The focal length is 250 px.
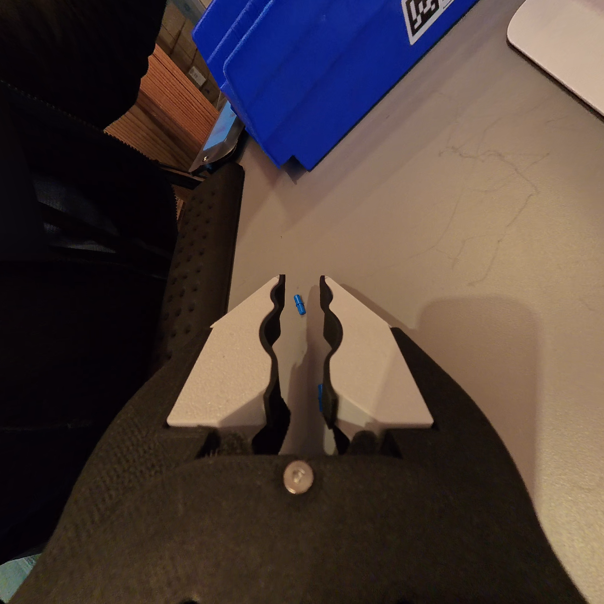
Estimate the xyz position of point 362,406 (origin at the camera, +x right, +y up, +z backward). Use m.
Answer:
(0.016, -0.028, -0.067)

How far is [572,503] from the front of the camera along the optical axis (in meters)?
0.09

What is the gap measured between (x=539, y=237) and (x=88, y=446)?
13.68 inches

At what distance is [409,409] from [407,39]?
26.2 centimetres

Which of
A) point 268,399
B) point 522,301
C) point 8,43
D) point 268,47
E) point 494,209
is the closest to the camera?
point 268,399

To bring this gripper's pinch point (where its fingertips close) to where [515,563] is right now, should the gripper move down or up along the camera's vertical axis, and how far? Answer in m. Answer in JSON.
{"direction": "down", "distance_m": 0.056}

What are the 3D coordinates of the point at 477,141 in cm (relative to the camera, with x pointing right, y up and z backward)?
(10.7, 9.8, -15.5)

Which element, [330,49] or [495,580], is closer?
[495,580]

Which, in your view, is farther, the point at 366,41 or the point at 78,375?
the point at 78,375

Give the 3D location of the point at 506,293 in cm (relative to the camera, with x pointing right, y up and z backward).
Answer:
(9.8, 0.4, -12.1)

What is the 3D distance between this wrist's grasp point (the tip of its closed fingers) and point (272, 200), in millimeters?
147

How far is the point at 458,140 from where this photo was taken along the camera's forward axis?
0.16 meters

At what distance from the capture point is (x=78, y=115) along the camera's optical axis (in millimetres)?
322

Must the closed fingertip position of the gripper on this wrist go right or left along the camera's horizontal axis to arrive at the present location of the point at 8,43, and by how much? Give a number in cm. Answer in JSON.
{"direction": "left", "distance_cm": 29.6}

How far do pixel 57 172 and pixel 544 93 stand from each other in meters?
0.38

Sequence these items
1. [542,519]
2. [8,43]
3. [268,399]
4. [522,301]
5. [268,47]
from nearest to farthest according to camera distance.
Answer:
[268,399], [542,519], [522,301], [268,47], [8,43]

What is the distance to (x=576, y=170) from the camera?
121mm

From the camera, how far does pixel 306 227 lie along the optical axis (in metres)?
0.22

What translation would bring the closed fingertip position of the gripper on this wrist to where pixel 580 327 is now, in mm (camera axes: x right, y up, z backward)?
(112, -25, 50)

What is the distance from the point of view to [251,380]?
74mm

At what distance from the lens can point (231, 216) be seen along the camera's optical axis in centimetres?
28.5

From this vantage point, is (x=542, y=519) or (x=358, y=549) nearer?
(x=358, y=549)

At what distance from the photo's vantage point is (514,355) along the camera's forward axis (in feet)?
0.37

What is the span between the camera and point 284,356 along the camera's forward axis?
0.609ft

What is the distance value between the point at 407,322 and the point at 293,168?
0.20m

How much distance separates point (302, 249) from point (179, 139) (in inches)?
20.64

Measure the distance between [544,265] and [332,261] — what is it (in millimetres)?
116
